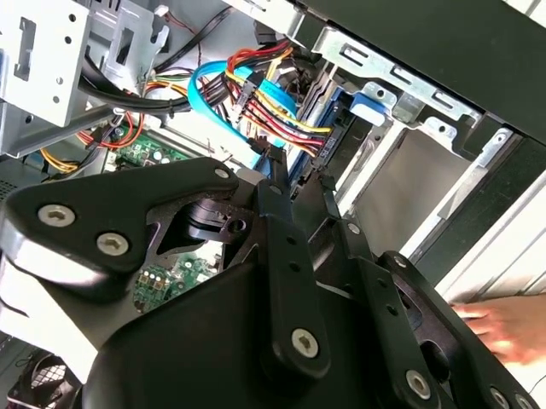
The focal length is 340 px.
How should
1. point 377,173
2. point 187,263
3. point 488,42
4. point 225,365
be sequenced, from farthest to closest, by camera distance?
1. point 187,263
2. point 377,173
3. point 488,42
4. point 225,365

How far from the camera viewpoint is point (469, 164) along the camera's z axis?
168mm

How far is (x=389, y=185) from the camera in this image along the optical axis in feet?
0.980

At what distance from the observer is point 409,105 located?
169 millimetres

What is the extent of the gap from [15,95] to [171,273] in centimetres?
27.1

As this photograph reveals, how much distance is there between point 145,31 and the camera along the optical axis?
0.251m

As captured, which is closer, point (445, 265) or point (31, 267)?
point (31, 267)

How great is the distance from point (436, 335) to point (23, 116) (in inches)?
9.36

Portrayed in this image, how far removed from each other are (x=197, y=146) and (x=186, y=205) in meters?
0.253

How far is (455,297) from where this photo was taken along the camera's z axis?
1.343 ft

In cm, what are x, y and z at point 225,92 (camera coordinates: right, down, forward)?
(-3.7, -8.8, 26.8)

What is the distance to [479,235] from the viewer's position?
17.3 cm

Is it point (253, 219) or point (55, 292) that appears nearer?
point (55, 292)

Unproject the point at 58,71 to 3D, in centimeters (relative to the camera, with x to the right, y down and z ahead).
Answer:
(-10.5, -6.5, 16.5)

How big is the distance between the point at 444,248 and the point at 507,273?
0.944 feet

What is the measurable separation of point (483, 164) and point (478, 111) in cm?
2.7

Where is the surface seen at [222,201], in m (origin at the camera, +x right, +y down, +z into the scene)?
(-0.016, 0.000, 0.107)

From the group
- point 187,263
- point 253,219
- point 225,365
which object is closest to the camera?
point 225,365

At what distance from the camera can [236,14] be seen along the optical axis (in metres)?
0.289

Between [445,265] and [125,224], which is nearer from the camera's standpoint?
[125,224]

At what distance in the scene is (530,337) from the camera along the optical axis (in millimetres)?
353

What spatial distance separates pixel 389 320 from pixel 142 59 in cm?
26.0

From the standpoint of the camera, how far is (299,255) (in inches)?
3.51
